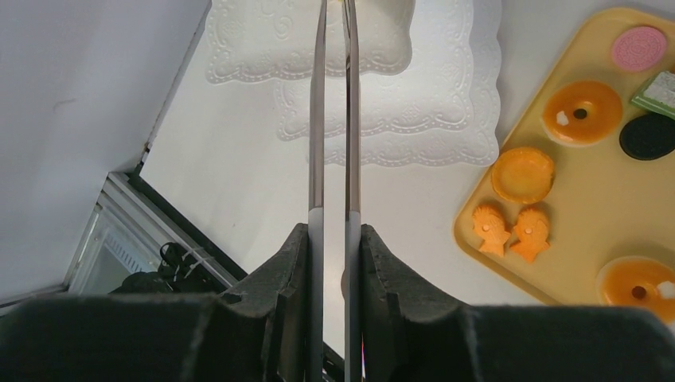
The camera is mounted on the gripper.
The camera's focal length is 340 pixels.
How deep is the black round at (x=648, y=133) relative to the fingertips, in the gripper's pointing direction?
About 17.9 centimeters, forward only.
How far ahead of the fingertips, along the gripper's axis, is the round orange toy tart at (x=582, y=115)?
Roughly 20.1 centimeters.
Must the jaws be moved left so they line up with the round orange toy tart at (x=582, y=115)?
no
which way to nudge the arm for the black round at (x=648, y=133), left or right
For the black round at (x=648, y=133), it's right.
